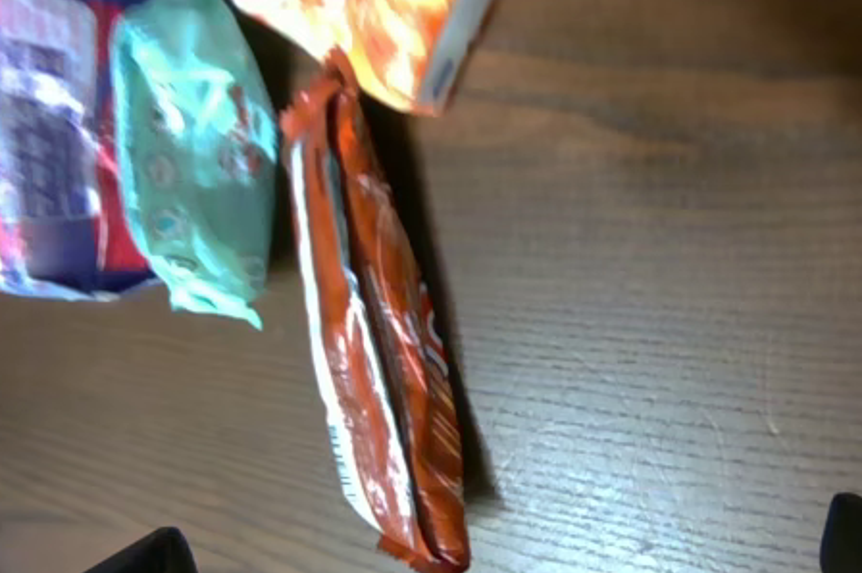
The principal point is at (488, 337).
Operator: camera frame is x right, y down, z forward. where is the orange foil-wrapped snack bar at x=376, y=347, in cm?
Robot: (-3.6, 0.3, 19.8)
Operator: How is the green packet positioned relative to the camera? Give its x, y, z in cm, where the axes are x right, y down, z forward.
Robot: (-9.4, -7.4, 19.8)
